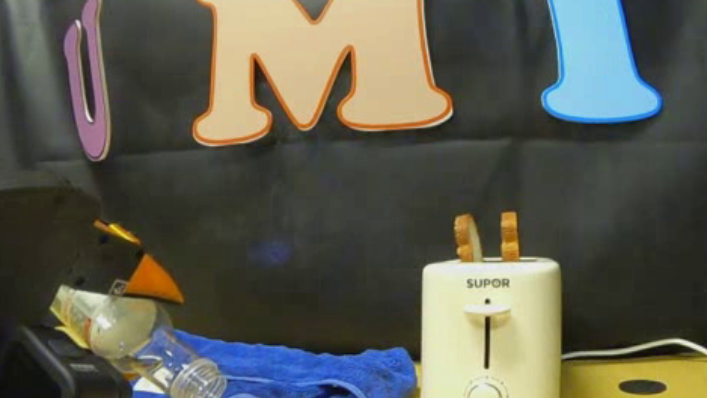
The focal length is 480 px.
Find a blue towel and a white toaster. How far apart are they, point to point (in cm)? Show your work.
Blue towel: pixel (353, 388), depth ≈ 43.4 cm
White toaster: pixel (493, 302), depth ≈ 40.2 cm
Difference across the image ≈ 15.8 cm
Depth difference = 43.4 - 40.2 = 3.2 cm
Straight-line distance = √(difference across the image² + depth difference²) = √(15.8² + 3.2²) = 16.1 cm
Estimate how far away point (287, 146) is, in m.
0.664
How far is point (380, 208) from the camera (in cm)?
65.4
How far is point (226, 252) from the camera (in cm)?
71.0
